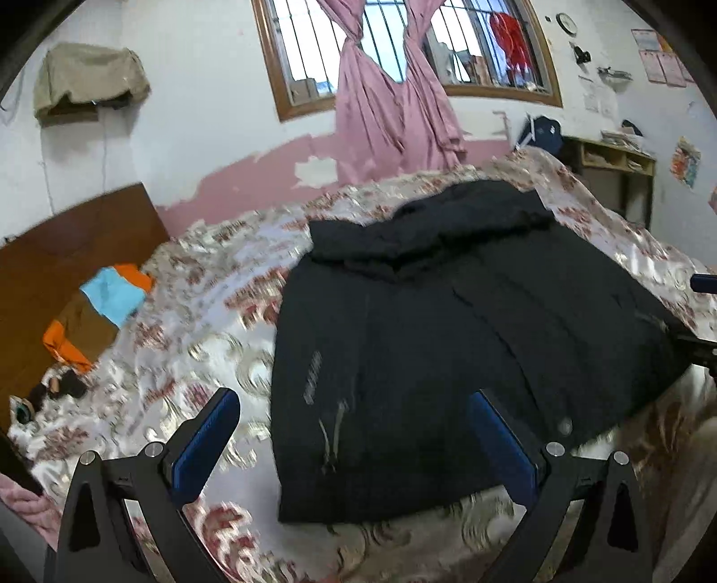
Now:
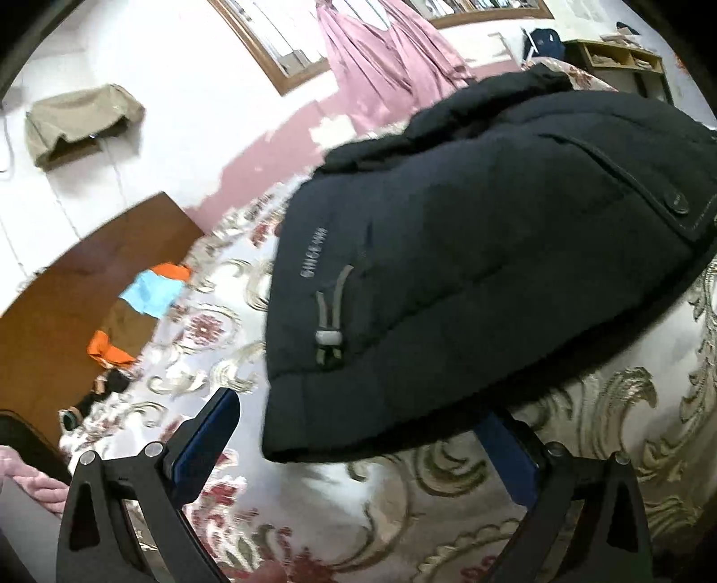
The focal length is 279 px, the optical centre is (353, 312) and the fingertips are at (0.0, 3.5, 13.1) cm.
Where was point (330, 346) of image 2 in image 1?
[331, 465]
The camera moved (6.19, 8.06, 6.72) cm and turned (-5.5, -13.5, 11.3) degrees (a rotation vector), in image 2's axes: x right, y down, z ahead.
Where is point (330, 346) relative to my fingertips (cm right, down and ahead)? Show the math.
Match in image 1: (331, 465)
Lens distortion: large, but it mostly cancels out here
With the camera's turn undone = (331, 465) rotated by (5.5, 13.5, -11.3) degrees = (424, 430)
Parallax in x = 424 - 330 = 94 px
Pixels from centre = 424 - 353 = 71 px
Depth = (focal length * move right - pixels from centre * move ahead) / parallax = (279 * 6.19 - 71 * 6.72) / 94 = (1727.01 - 477.12) / 94 = 1249.89 / 94 = 13.3 cm
Right of the camera = (x - centre x) * depth / focal length = (330 - 353) * 13.3 / 279 = -1.1 cm
Down from the camera = (y - centre y) * depth / focal length = (346 - 312) * 13.3 / 279 = 1.6 cm
Offset = (right, down, depth) - fingertips = (-1.1, 1.6, 13.3) - (0.0, 3.5, 13.1) = (-1.1, -1.9, 0.2) cm
Between the fingers? maybe
